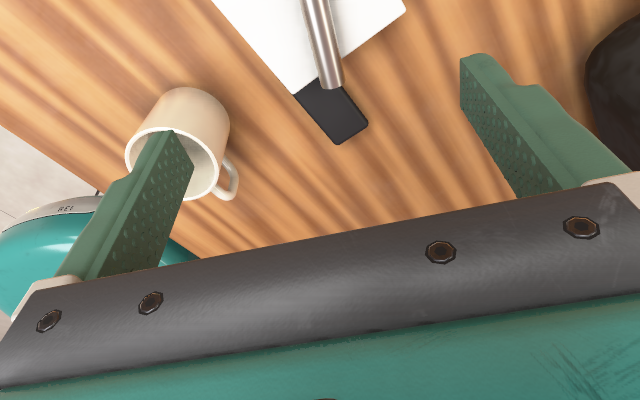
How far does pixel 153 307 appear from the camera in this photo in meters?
0.066

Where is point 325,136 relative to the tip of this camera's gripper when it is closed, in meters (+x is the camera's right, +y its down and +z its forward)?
(0.009, -0.046, 0.321)

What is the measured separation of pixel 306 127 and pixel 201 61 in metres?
0.137

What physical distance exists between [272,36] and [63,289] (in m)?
0.312

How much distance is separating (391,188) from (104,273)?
0.458 m

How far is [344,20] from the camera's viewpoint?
33.4 cm

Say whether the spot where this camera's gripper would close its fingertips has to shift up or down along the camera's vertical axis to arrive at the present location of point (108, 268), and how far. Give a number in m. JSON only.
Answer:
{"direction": "down", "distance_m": 0.051}

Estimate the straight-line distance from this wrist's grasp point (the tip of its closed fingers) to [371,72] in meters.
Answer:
0.297

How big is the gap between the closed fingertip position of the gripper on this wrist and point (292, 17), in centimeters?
22.3

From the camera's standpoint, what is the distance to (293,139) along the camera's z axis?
0.472 m

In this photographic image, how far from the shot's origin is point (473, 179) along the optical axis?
523 millimetres

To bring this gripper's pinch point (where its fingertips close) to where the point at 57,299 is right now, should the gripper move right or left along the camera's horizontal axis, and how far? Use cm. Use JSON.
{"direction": "left", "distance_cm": 4.9}

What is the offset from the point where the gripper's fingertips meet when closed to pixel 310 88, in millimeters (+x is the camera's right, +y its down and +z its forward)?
(-8, -89, 265)

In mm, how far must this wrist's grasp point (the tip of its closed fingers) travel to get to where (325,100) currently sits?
286

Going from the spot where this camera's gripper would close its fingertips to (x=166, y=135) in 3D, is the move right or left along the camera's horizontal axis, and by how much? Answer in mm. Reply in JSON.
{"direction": "left", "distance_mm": 57}

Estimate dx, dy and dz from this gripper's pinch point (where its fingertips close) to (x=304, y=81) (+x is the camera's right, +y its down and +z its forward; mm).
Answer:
(-13, -83, 220)

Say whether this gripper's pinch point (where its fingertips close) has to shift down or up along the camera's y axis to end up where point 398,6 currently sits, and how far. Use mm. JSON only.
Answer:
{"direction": "up", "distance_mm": 135}

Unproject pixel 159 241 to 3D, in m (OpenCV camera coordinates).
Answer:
(-0.053, 0.014, 0.125)

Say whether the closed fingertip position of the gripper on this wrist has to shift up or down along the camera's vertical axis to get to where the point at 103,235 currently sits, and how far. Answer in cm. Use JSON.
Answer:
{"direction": "down", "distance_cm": 4.3}

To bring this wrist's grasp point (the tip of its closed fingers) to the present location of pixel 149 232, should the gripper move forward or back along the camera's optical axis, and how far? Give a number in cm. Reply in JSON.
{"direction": "back", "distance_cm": 2.8}
